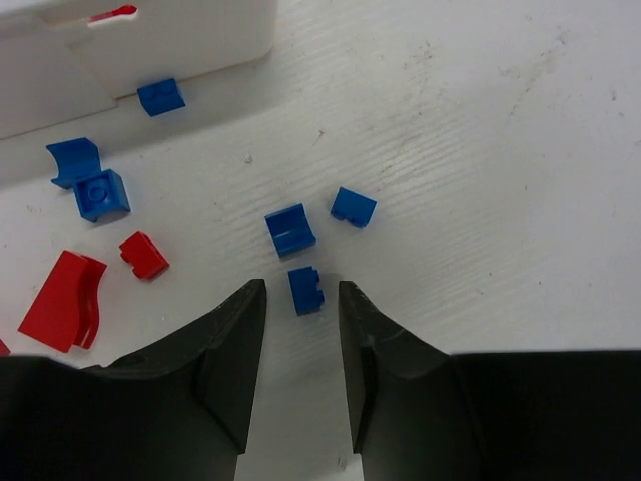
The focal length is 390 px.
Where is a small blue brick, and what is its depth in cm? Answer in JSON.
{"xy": [101, 194], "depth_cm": 15.2}
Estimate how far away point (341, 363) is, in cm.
15.2
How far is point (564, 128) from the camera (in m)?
0.173
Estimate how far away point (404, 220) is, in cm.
16.2
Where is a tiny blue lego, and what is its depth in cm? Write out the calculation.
Location: (353, 207)
Edges: (335, 201), (371, 216)
Size in the image = √((371 − 335)² + (216 − 201)²) = 39 px
Actual size ≈ 1.5 cm
Depth = focal length × actual size / size in the image = 390 × 1.5 / 39 = 15.0 cm
